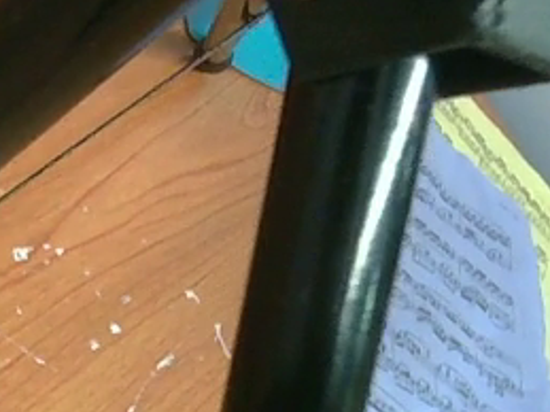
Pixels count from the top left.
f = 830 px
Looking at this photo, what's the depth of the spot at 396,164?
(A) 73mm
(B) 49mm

(A)

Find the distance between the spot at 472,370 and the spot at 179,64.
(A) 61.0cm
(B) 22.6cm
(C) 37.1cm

(B)

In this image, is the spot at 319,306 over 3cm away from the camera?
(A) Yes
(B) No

(A)

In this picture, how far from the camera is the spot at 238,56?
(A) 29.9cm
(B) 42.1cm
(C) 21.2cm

(B)

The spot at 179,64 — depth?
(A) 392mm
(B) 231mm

(A)

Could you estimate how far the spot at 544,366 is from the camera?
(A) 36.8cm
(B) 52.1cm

(B)

